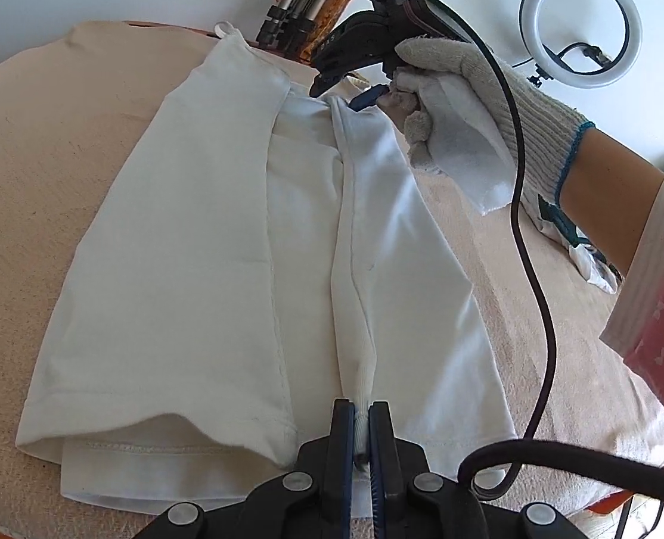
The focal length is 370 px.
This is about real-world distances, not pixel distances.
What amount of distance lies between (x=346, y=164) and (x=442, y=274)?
4.44 inches

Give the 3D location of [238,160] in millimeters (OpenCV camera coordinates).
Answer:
(-56, -66, 207)

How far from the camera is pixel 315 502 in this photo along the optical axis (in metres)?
0.068

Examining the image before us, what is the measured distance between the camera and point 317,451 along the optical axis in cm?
8.6

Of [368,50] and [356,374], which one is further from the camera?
[368,50]

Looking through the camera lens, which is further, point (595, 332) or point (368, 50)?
point (595, 332)

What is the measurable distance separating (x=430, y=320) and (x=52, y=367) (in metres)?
0.160

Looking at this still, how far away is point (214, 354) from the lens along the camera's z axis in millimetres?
124

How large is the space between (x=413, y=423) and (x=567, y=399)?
6.29 inches

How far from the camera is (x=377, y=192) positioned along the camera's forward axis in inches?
9.70

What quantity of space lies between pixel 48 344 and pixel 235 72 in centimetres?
29.7

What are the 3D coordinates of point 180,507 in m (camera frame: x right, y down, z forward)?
(-0.034, 0.049, 0.061)

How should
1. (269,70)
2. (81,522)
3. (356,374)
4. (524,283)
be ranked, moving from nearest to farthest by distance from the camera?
(81,522)
(356,374)
(524,283)
(269,70)

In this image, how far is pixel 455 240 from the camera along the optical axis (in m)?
0.281

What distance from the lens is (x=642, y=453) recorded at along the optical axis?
0.215 meters

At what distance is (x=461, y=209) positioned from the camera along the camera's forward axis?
33.2cm

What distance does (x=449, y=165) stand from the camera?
0.220m

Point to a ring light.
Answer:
(580,27)
